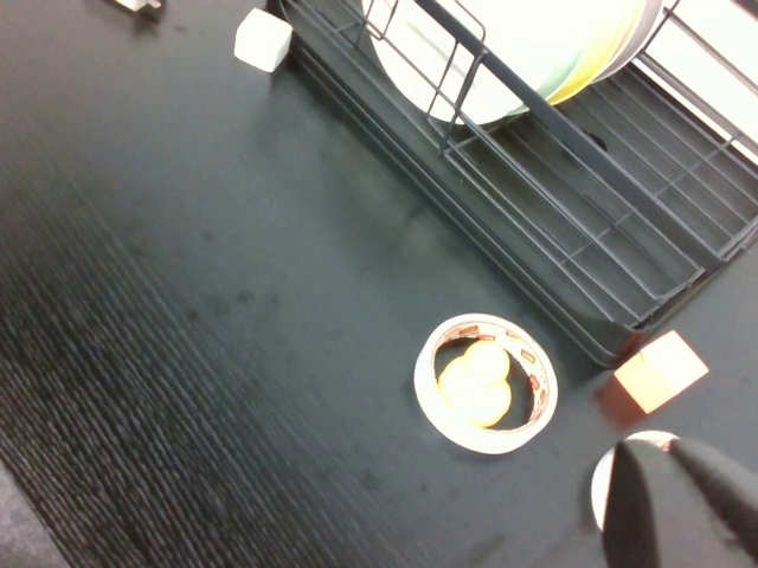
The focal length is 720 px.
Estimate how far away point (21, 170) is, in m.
0.483
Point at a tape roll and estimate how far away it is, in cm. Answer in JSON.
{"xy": [469, 326], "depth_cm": 48.5}
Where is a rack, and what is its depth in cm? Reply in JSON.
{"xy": [606, 200], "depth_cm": 60.3}
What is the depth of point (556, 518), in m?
0.441
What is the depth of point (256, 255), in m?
0.499
